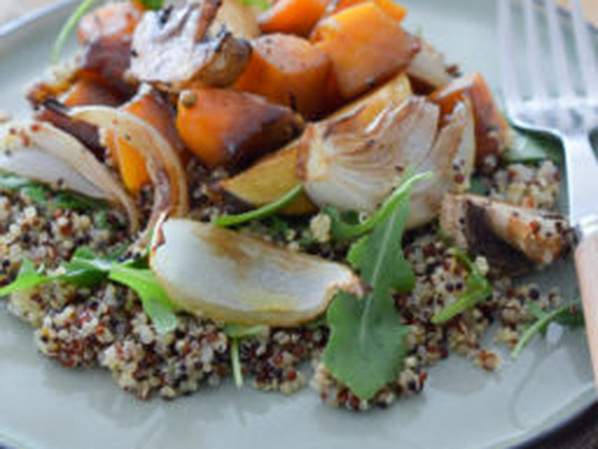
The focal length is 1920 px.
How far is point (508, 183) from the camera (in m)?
0.615
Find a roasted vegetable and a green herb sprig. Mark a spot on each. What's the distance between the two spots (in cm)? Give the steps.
Roasted vegetable: at (244, 277), depth ~ 56.6 cm
Green herb sprig: at (374, 312), depth ~ 55.4 cm
Offset across the image ~ 4.0 cm
Depth offset = 56.6 - 55.4 = 1.2 cm
Total distance = sqrt(offset across the image**2 + depth offset**2) = sqrt(4.0**2 + 1.2**2) = 4.2 cm
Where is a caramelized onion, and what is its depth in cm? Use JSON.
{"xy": [150, 153], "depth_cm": 59.4}
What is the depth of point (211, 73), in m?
0.592
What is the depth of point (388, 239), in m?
0.565
